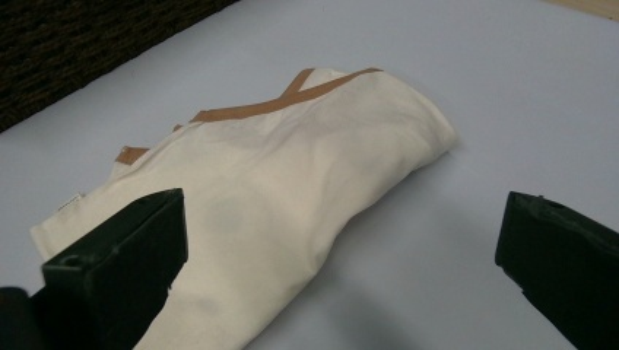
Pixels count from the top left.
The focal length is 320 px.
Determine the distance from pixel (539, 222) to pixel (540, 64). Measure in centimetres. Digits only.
22.8

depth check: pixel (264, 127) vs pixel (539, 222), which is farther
pixel (264, 127)

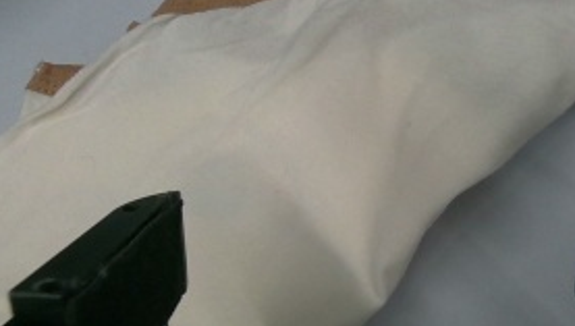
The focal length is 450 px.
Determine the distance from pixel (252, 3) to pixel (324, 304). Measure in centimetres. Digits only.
11.7

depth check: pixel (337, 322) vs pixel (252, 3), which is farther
pixel (252, 3)

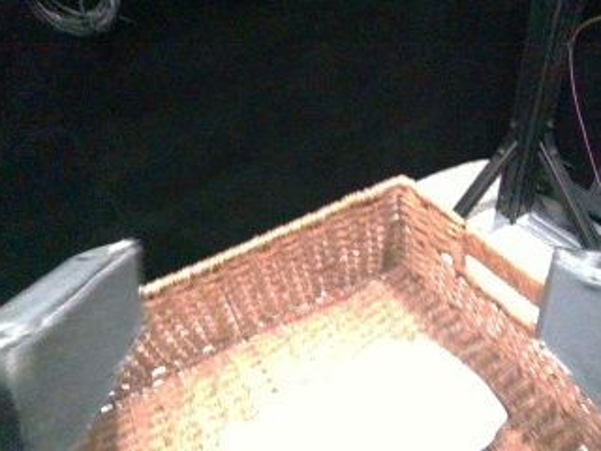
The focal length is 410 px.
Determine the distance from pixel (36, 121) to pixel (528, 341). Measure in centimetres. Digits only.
85.3

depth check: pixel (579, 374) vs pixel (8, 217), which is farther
pixel (8, 217)

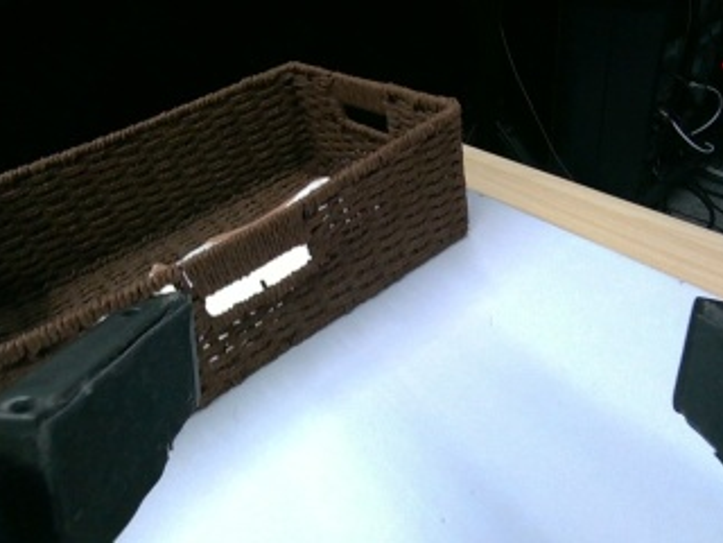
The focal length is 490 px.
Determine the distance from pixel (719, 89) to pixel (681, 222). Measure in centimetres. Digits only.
126.9

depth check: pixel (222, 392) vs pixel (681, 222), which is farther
pixel (681, 222)

